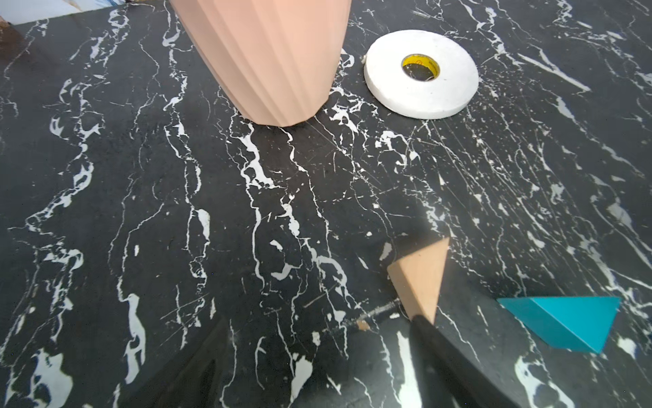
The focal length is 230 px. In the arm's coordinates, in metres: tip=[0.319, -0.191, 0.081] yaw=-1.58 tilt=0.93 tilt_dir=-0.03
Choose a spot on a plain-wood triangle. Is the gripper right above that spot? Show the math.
Plain-wood triangle: pixel (417, 271)
Where the gripper would land: (316, 325)
Gap right in the image: about 0.063 m
Gap up in the image: about 0.028 m
Image right, in the arm's axes = (cos(yaw), sin(yaw)) = (cos(-1.58), sin(-1.58)) = (-0.009, -1.000)
Image up, in the arm's axes = (-sin(yaw), cos(yaw)) = (1.000, -0.009)
Move = gap right * image right + gap up * image up = 0.063 * (-0.009, -1.000) + 0.028 * (1.000, -0.009) = (0.027, -0.063) m
Goal = tip + move = (0.319, -0.191) + (0.027, -0.063) = (0.346, -0.254) m
Length of the move = sqrt(0.027^2 + (-0.063)^2) = 0.069 m
Lined up (within 0.02 m)? 0.069 >= 0.02, so no
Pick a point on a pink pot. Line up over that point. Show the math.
Pink pot: pixel (268, 44)
Where the gripper would land: (316, 325)
Gap right in the image: about -0.031 m
Gap up in the image: about 0.145 m
Image right, in the arm's axes = (cos(yaw), sin(yaw)) = (cos(-1.58), sin(-1.58)) = (-0.009, -1.000)
Image up, in the arm's axes = (-sin(yaw), cos(yaw)) = (1.000, -0.009)
Move = gap right * image right + gap up * image up = -0.031 * (-0.009, -1.000) + 0.145 * (1.000, -0.009) = (0.145, 0.030) m
Goal = tip + move = (0.319, -0.191) + (0.145, 0.030) = (0.464, -0.161) m
Length of the move = sqrt(0.145^2 + 0.030^2) = 0.148 m
Lined up before the move (within 0.02 m)? 0.148 >= 0.02, so no
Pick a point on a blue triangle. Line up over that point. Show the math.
Blue triangle: pixel (571, 322)
Where the gripper would land: (316, 325)
Gap right in the image: about 0.141 m
Gap up in the image: about 0.000 m
Image right, in the arm's axes = (cos(yaw), sin(yaw)) = (cos(-1.58), sin(-1.58)) = (-0.009, -1.000)
Image up, in the arm's axes = (-sin(yaw), cos(yaw)) = (1.000, -0.009)
Move = gap right * image right + gap up * image up = 0.141 * (-0.009, -1.000) + 0.000 * (1.000, -0.009) = (-0.001, -0.141) m
Goal = tip + move = (0.319, -0.191) + (-0.001, -0.141) = (0.318, -0.332) m
Length of the move = sqrt((-0.001)^2 + (-0.141)^2) = 0.141 m
Lined up before the move (within 0.02 m)? 0.141 >= 0.02, so no
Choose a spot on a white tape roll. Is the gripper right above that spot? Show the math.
White tape roll: pixel (435, 98)
Where the gripper would land: (316, 325)
Gap right in the image: about 0.119 m
Gap up in the image: about 0.187 m
Image right, in the arm's axes = (cos(yaw), sin(yaw)) = (cos(-1.58), sin(-1.58)) = (-0.009, -1.000)
Image up, in the arm's axes = (-sin(yaw), cos(yaw)) = (1.000, -0.009)
Move = gap right * image right + gap up * image up = 0.119 * (-0.009, -1.000) + 0.187 * (1.000, -0.009) = (0.186, -0.121) m
Goal = tip + move = (0.319, -0.191) + (0.186, -0.121) = (0.505, -0.312) m
Length of the move = sqrt(0.186^2 + (-0.121)^2) = 0.222 m
Lined up (within 0.02 m)? 0.222 >= 0.02, so no
